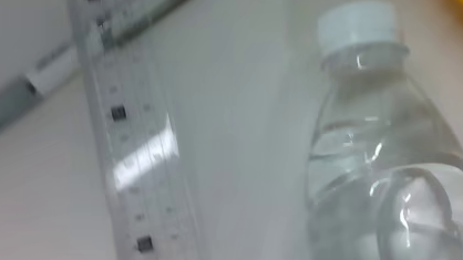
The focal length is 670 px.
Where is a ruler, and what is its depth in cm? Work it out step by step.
Pixel: (157, 241)
Edge pixels: (99, 157), (176, 142)
Size in the image = √((176 − 99)² + (157 − 142)²) = 78 px
Real size ≈ 2.9 cm
Depth = focal length × real size ÷ size in the image = 670 × 2.9 ÷ 78 = 24.9 cm
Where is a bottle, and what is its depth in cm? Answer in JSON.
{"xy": [399, 234], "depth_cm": 19.4}
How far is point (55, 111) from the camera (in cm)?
26.2
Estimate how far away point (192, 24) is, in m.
0.279
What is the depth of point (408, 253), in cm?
19.2
